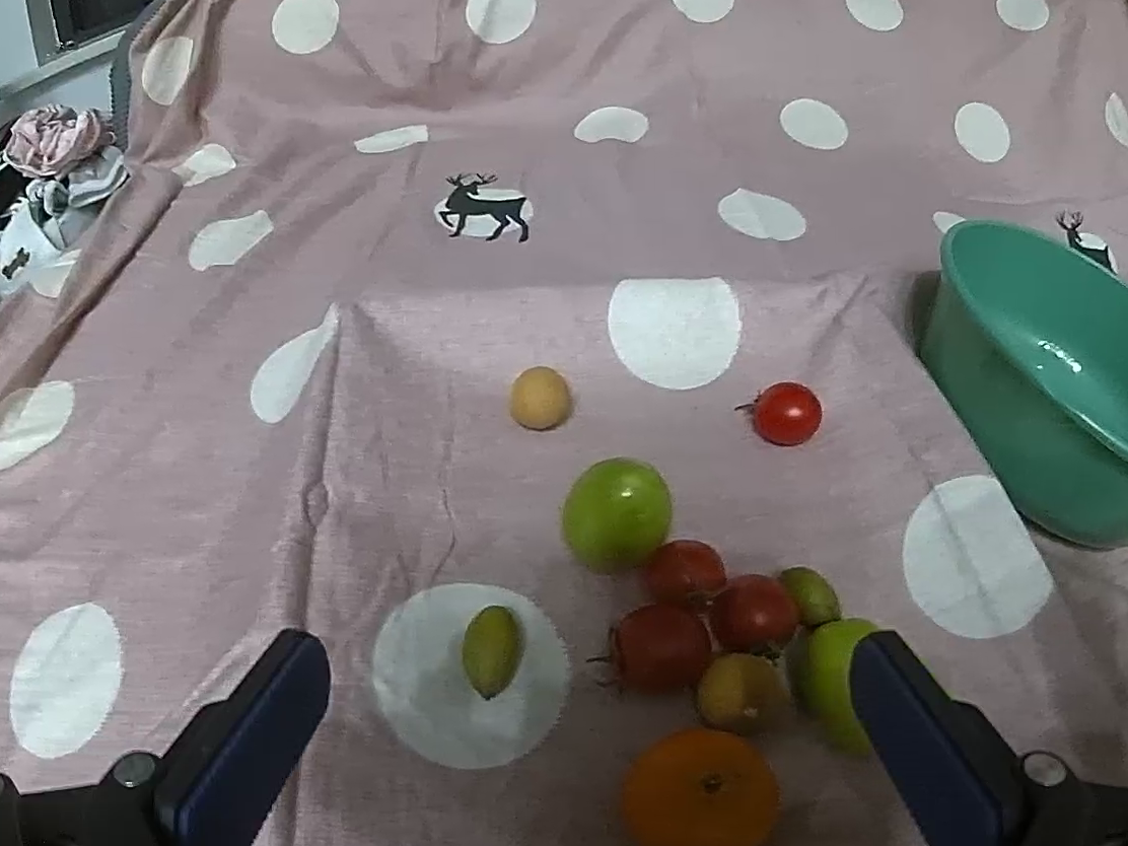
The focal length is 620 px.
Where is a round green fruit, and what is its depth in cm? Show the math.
Pixel: (614, 515)
Edge pixels: (574, 554), (659, 474)
Size in pixels = √((659 − 574)² + (554 − 474)²) = 117 px
Real size ≈ 4.1 cm
Distance = focal length × real size ÷ size in pixels = 620 × 4.1 ÷ 117 = 21.7 cm
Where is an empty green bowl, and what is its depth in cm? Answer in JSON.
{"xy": [1090, 426], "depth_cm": 18.4}
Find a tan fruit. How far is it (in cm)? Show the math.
Pixel: (540, 397)
Edge pixels: (541, 366), (541, 431)
Size in pixels = 431 − 366 = 65 px
Real size ≈ 2.8 cm
Distance = focal length × real size ÷ size in pixels = 620 × 2.8 ÷ 65 = 26.7 cm
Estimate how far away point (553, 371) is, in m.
0.273
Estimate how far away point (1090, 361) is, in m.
0.313
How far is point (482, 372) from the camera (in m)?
0.287
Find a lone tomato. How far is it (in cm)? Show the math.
Pixel: (787, 411)
Edge pixels: (756, 435), (816, 395)
Size in pixels = √((816 − 756)² + (435 − 395)²) = 72 px
Real size ≈ 3.2 cm
Distance = focal length × real size ÷ size in pixels = 620 × 3.2 ÷ 72 = 27.6 cm
